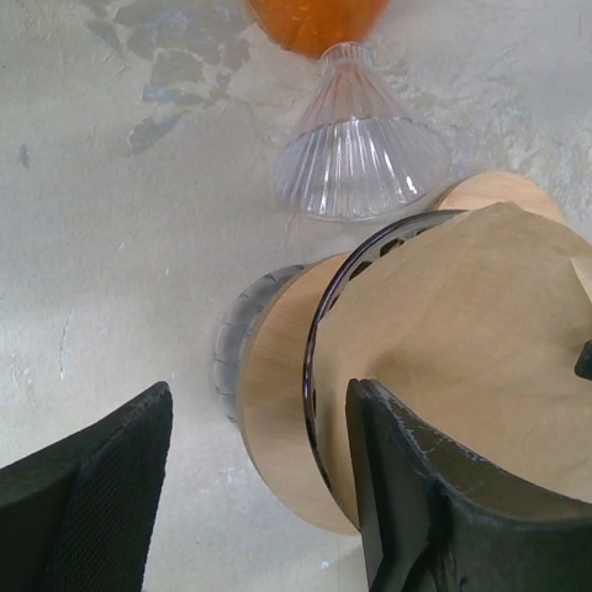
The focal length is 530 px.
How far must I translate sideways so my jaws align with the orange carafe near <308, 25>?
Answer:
15 millimetres to the right, approximately.
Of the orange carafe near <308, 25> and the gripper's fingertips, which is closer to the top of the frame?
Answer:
The orange carafe near <308, 25> is nearer the top of the frame than the gripper's fingertips.
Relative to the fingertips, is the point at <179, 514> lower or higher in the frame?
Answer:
The point at <179, 514> is lower in the frame.
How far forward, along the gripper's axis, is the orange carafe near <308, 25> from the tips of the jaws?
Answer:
Approximately 230 millimetres.
